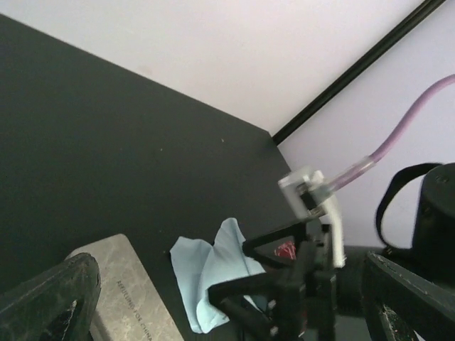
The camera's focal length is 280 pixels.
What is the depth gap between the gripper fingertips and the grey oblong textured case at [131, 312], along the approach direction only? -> 4.5 in
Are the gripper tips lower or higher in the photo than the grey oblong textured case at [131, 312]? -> Higher
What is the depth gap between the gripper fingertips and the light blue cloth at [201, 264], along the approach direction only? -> 9.7 in
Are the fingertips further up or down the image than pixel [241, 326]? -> Up
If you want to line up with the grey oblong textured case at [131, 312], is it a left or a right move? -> Left
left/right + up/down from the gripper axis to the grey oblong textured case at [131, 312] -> Left: 3.8 in, down: 6.7 in
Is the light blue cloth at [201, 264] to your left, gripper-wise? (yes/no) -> Yes
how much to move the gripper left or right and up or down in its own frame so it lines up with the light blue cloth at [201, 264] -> Left: 1.7 in, down: 9.2 in
